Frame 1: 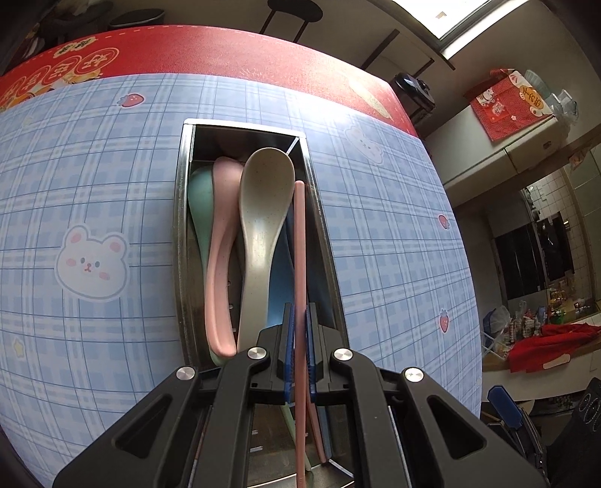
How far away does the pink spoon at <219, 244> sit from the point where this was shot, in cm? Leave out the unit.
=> 14.1
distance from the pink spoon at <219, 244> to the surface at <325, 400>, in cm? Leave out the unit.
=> 11.0
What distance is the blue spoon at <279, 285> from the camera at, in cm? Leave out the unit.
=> 14.9
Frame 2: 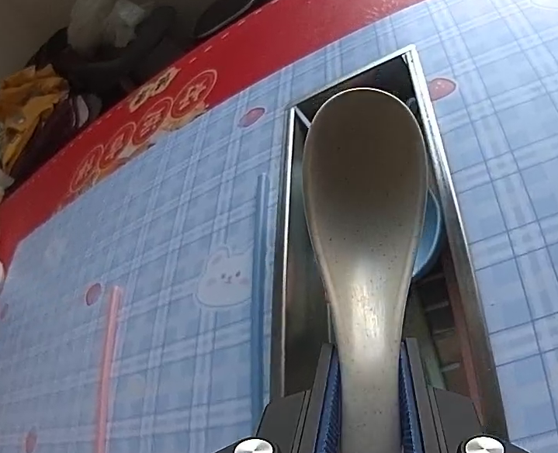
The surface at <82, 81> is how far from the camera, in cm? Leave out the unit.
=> 113.0
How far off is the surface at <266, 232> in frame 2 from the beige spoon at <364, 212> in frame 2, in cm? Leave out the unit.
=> 19.5
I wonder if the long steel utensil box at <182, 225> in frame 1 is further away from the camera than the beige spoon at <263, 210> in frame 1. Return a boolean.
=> False
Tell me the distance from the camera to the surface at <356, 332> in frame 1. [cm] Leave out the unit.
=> 18.5
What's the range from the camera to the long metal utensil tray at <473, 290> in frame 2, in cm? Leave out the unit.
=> 16.5
